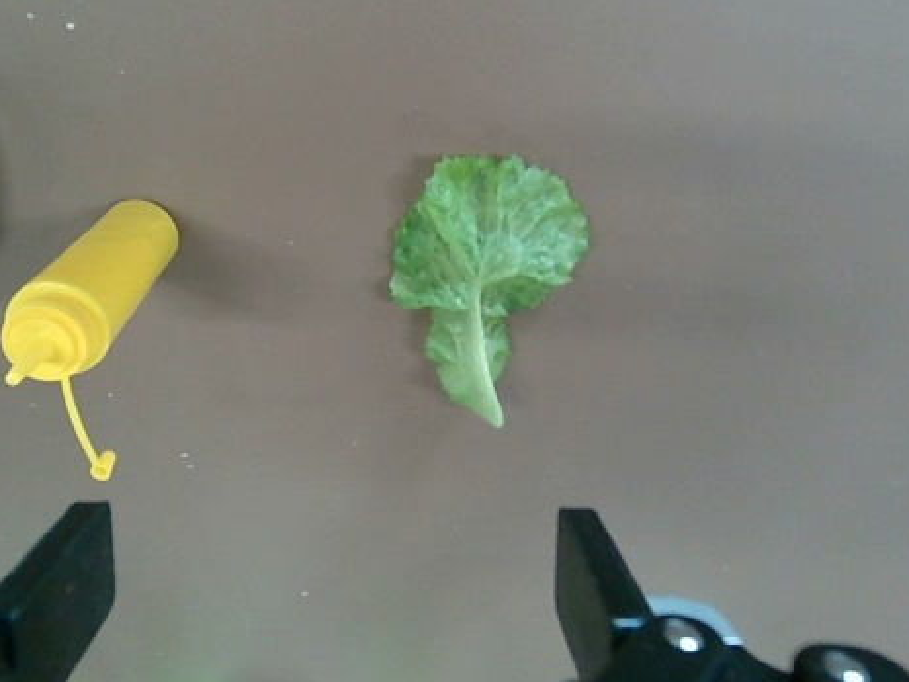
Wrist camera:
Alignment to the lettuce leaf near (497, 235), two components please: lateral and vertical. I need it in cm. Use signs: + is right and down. [7.7, -3.4]
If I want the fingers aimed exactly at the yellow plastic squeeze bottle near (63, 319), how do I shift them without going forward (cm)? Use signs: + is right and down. [-12.9, -1.1]
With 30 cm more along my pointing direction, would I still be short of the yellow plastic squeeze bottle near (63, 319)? no
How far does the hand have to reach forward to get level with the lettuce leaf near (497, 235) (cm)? 29.9
